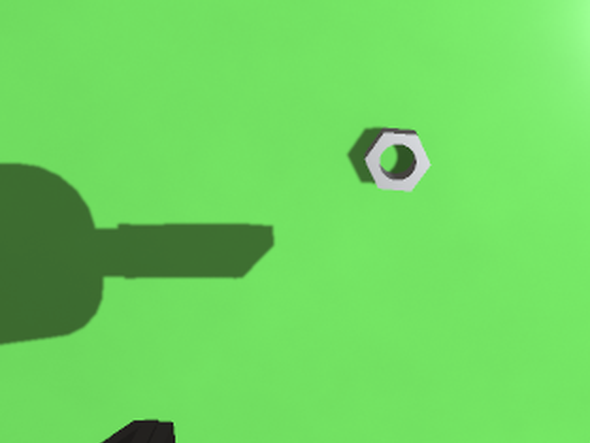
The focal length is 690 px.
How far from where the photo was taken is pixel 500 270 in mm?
207

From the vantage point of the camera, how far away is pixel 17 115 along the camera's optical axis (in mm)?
204

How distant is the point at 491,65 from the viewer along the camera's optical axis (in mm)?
189

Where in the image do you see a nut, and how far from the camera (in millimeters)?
(406, 176), 193 millimeters

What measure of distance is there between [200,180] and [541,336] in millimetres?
116

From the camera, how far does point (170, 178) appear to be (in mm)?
206

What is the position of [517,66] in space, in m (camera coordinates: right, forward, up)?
(0.062, 0.188, 0.043)

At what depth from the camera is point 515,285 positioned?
20.8cm

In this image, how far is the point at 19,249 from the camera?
217mm

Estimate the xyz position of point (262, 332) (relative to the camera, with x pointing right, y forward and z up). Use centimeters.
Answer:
(-1.0, 21.9, -3.5)

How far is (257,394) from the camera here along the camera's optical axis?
0.743 ft

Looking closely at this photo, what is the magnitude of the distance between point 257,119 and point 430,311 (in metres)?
0.079

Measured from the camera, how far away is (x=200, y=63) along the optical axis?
195 mm
